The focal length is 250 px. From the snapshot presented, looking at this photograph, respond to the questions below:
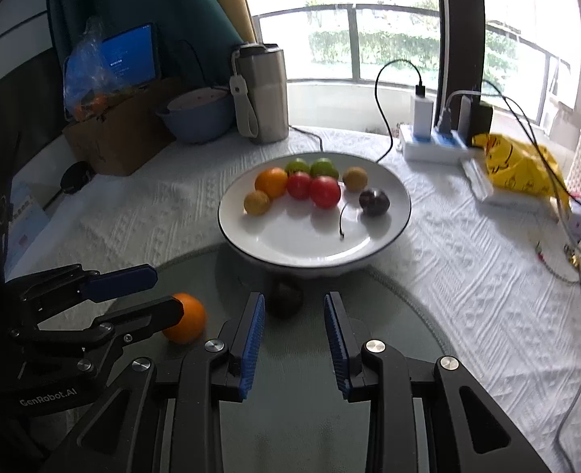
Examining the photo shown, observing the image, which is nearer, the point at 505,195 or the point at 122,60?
the point at 505,195

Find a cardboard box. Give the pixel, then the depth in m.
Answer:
(118, 131), 0.327 m

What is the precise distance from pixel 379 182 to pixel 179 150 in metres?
0.361

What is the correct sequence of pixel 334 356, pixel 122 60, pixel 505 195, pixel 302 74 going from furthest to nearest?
pixel 302 74 → pixel 122 60 → pixel 505 195 → pixel 334 356

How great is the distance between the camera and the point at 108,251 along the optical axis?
0.826ft

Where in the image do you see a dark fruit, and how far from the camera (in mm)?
[284, 300], 161 mm

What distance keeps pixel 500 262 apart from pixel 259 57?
0.374 meters

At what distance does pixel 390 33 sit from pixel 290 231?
5.911 ft

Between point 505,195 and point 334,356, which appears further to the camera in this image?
point 505,195

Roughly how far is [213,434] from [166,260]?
0.710 ft

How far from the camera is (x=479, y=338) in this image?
0.432 ft

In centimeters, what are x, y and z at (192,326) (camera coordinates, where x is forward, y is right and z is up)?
(15.1, -6.6, -6.0)

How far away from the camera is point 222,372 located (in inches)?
2.73

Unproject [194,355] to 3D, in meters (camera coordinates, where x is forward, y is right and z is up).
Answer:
(0.072, -0.032, -0.039)

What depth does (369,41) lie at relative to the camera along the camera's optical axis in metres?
1.273

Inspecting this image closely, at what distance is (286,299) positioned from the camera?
0.162 metres

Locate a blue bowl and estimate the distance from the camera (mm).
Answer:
[196, 117], 360 mm

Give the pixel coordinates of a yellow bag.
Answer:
[515, 167]

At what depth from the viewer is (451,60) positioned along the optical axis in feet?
0.845

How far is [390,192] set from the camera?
22.6 cm

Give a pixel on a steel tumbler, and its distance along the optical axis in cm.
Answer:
(263, 93), 31.7 cm

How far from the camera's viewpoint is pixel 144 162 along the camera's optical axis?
1.335ft
